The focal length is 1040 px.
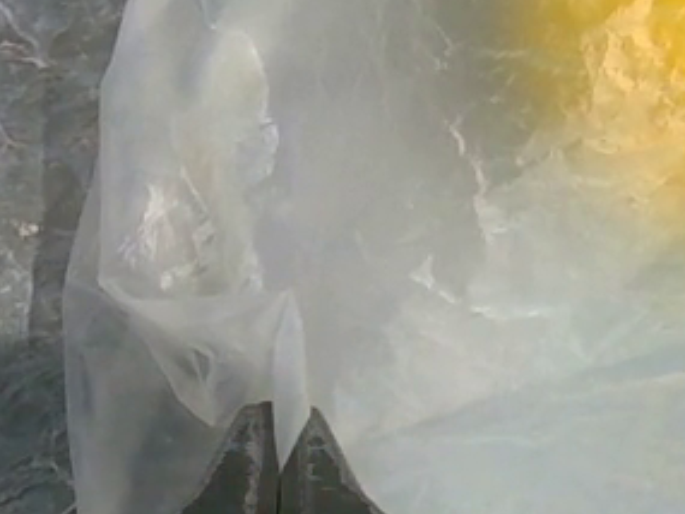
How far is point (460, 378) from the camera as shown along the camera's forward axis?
0.526 feet

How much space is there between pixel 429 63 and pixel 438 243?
27 millimetres

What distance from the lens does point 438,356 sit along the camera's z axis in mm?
158

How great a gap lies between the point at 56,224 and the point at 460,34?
0.066m

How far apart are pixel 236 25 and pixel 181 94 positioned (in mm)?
13

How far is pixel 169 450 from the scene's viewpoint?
0.145 meters

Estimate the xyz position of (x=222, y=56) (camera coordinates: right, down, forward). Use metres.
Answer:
(-0.017, -0.028, 0.144)

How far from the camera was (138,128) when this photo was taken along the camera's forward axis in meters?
0.141

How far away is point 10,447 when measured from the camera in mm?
136

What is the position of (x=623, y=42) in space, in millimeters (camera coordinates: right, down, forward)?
(44, -33, 166)

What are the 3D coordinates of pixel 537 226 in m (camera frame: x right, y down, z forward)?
(0.030, -0.004, 0.162)

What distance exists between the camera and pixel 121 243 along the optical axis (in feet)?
0.463

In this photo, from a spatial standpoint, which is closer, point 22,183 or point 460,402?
point 22,183

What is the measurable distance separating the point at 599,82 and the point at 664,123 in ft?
0.044

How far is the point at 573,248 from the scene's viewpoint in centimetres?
16.5

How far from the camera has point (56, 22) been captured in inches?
5.31

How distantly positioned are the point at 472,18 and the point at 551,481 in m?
0.074

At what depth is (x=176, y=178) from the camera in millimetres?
143

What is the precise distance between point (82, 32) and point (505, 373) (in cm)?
8.1
